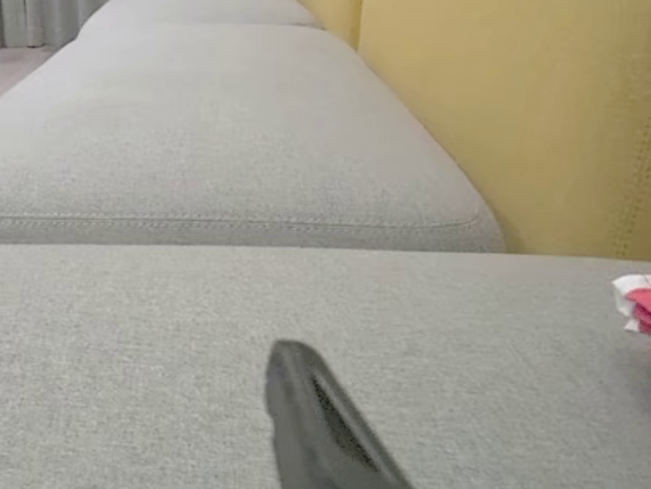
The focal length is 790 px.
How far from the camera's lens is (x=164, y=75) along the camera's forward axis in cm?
103.0

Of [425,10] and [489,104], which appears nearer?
[489,104]

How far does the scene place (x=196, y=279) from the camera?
0.429 meters

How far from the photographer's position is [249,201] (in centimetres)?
67.0

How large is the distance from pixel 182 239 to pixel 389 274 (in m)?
0.243

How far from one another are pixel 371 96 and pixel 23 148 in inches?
19.01

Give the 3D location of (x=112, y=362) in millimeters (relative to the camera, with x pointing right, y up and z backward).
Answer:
(-89, -50, -325)

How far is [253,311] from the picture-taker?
15.39 inches

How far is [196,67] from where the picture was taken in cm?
108.6

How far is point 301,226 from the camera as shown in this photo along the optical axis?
66.2 centimetres

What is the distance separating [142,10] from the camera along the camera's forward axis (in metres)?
1.860

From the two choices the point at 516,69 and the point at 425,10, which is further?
the point at 425,10

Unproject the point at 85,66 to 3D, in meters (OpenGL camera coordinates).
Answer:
(-0.340, 0.261, -1.109)

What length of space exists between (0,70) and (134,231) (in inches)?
103.54

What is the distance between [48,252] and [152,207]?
0.197m

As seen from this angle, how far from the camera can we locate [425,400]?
332 mm

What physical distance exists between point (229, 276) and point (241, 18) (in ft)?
4.657

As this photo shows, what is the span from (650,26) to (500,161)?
0.730 ft

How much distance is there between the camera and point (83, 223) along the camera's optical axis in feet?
2.097

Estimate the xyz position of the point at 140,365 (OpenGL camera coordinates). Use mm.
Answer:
(-77, -51, -326)
